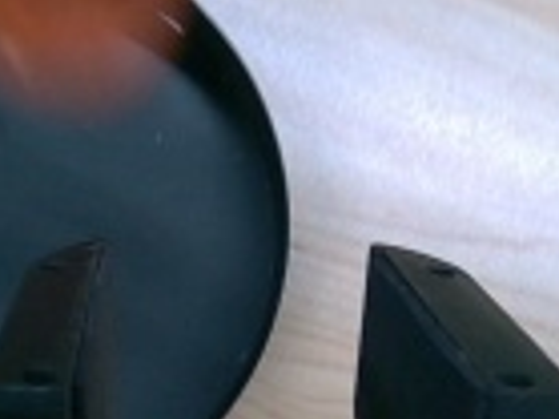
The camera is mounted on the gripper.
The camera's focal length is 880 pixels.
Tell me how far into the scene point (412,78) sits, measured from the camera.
25.1 cm

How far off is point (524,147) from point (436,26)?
4.1 cm

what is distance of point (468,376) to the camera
7.7 cm

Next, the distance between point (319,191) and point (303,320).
3.6 cm

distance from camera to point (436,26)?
25.4 cm

